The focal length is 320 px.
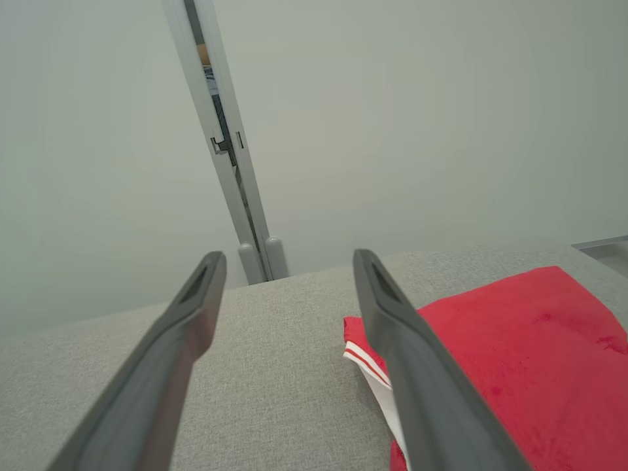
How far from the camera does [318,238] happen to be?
0.804 meters

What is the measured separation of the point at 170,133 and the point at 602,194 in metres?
1.043

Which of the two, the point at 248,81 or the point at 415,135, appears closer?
the point at 248,81

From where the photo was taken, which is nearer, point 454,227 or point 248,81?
point 248,81

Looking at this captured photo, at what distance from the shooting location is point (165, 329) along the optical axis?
7.5 centimetres

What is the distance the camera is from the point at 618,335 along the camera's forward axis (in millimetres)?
241

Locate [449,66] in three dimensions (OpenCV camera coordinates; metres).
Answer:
(0.266, -0.333, 0.657)

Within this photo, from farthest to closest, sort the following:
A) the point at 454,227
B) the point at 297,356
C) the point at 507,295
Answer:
1. the point at 454,227
2. the point at 297,356
3. the point at 507,295

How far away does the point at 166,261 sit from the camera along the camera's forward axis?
765 mm

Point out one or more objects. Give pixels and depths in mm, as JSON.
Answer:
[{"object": "folded red garment", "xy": [553, 372], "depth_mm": 218}]

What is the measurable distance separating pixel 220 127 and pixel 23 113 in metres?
0.389

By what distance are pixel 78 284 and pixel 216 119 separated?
55.1 centimetres

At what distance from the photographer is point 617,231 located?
3.031ft

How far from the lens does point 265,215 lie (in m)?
0.753

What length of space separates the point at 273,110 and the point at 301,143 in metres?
0.090

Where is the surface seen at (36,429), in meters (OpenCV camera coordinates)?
(-0.276, 0.195, 0.283)

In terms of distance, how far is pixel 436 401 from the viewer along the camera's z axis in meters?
0.065

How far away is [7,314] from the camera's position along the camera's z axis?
29.83 inches
